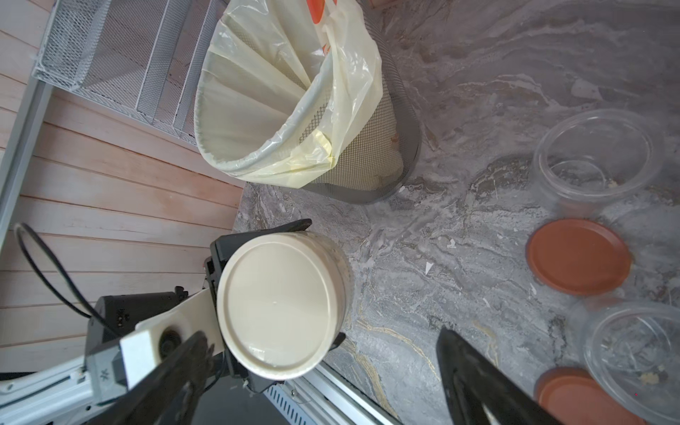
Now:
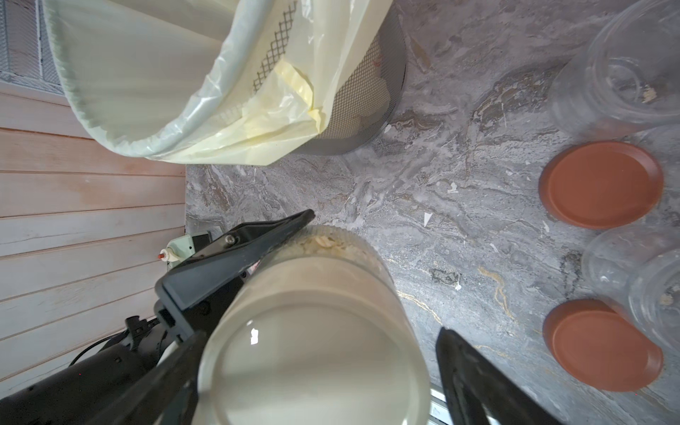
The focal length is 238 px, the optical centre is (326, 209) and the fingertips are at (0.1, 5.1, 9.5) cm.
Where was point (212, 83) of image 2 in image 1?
[278, 135]
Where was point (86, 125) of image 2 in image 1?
[202, 151]
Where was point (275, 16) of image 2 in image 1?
[315, 108]
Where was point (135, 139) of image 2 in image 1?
[229, 160]
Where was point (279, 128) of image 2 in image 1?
[310, 165]
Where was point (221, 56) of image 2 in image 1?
[286, 123]
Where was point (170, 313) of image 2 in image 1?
[213, 264]
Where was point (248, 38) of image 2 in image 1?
[300, 117]
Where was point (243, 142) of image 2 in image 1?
[287, 172]
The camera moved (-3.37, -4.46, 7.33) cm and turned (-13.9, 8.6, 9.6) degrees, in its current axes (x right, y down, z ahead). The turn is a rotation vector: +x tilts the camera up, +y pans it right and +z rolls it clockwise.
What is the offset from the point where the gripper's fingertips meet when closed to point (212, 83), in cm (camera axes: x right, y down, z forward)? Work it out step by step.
Match in image 1: (278, 135)
Lens distortion: small
With the camera's turn undone = (278, 135) rotated by (13.9, -8.6, -9.6) degrees = (212, 74)
Parallax in y = 74 - 83 = -9 px, too small to triangulate
Depth ≈ 10.6 cm
Right of the camera ≈ -5.1 cm
Down from the camera ≈ -5.3 cm
Offset = (right, down, depth) - fingertips = (-5.1, -5.3, 10.6) - (0.1, 5.1, 9.5) = (-5.2, -10.4, 1.1) cm
If I closed now, would that point be between the fingertips? no
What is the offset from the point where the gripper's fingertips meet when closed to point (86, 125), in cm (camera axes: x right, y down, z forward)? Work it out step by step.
Match in image 1: (202, 151)
Lens distortion: small, but non-square pixels can throw off triangulation
Depth ≈ 17.1 cm
Right of the camera ≈ -17.3 cm
Down from the camera ≈ -5.7 cm
Offset = (right, down, depth) - fingertips = (-17.3, -5.7, 17.1) - (0.1, 5.1, 9.5) = (-17.4, -10.8, 7.6) cm
If I closed now, would that point be between the fingertips? no
